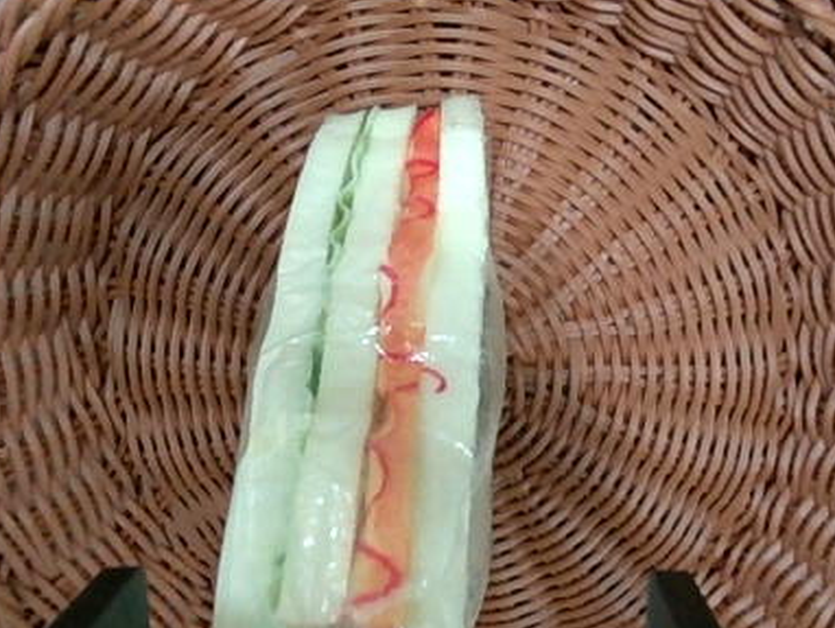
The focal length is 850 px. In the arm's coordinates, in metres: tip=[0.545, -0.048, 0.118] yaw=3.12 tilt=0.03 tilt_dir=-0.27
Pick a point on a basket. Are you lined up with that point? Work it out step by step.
Basket: at (744, 213)
Where the gripper would land: (404, 582)
Error right in the image ≈ 0.092 m
Error up in the image ≈ 0.066 m
Image right, in the arm's axes = (cos(yaw), sin(yaw)) = (cos(3.12), sin(3.12)) = (-1.000, 0.022)
Image up, in the arm's axes = (-sin(yaw), cos(yaw)) = (-0.022, -1.000)
Move = error right × image right + error up × image up = 0.092 × (-1.000, 0.022) + 0.066 × (-0.022, -1.000) = (-0.093, -0.064) m
Goal = tip + move = (0.545, -0.048) + (-0.093, -0.064) = (0.452, -0.112) m
Length of the move = √((-0.093)² + (-0.064)²) = 0.113 m
Lined up (within 0.02 m)? 0.113 ≥ 0.02, so no
